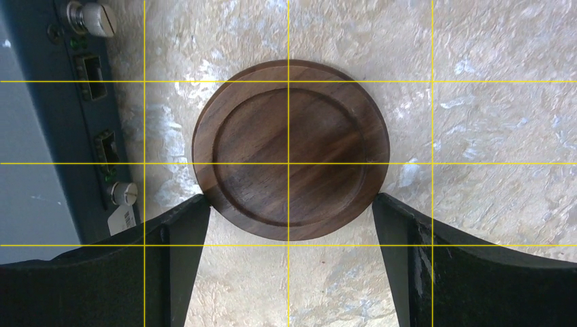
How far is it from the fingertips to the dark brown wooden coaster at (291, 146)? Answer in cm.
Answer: approximately 3.1 cm
